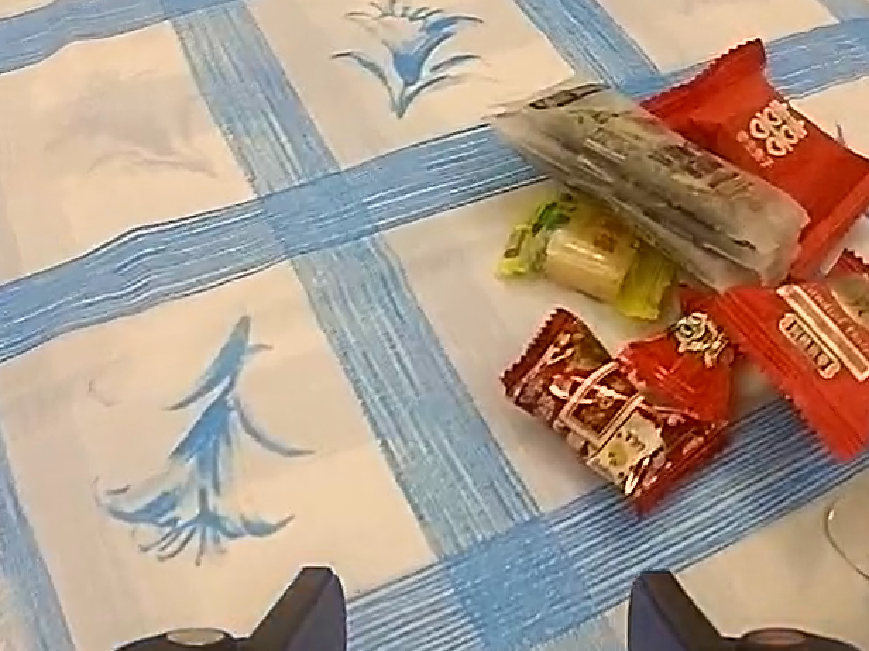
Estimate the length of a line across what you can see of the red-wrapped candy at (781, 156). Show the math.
Real span ≈ 6.3 cm
Opposite edges: (703, 71), (849, 230)
Apparent span = √((849 − 703)² + (230 − 71)²) = 216 px
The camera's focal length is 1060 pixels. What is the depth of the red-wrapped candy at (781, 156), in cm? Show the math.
Distance from the camera = focal length × real span ÷ apparent span = 1060 × 6.3 ÷ 216 = 30.9 cm
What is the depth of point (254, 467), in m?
0.245
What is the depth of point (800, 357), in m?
0.244
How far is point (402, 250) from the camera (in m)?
0.287
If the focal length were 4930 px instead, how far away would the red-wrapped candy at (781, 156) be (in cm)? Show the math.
Distance from the camera = focal length × real span ÷ apparent span = 4930 × 6.3 ÷ 216 = 143.8 cm
